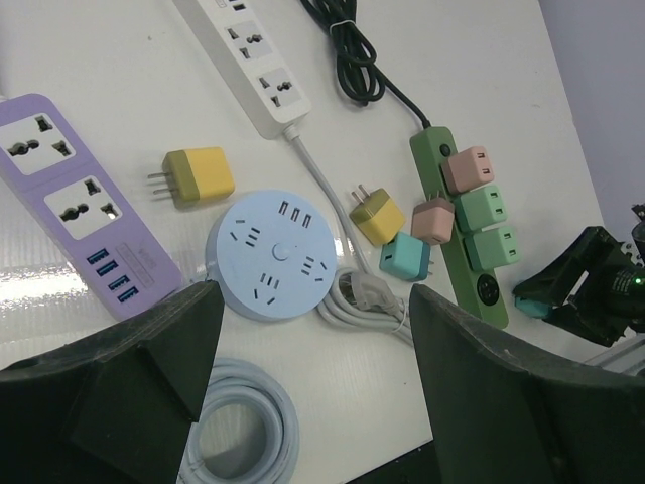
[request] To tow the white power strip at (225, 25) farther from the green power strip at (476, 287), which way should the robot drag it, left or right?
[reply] Left
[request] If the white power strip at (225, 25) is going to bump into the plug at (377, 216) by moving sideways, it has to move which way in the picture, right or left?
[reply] Right
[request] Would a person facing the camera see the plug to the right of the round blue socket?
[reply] No
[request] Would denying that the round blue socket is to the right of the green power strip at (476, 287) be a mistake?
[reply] No
